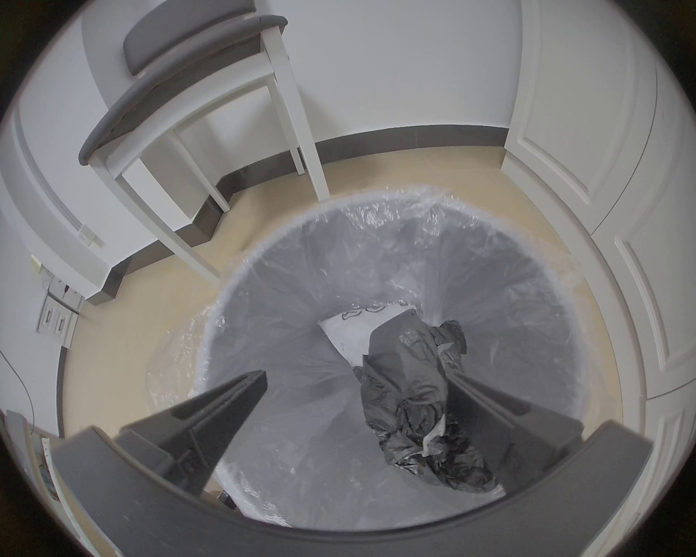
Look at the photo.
[request] How far does point [410, 218] lie from the point of view of this shot? Tell me briefly.
[reply] I'd estimate 13.0 cm.
[request] Which is more close to camera, point [198, 378] or point [227, 214]? Tell me briefly.
[reply] Point [198, 378], by the look of it.
[request] Is it the case that point [246, 355] lies farther from the camera than point [520, 291]? Answer yes or no.
[reply] yes
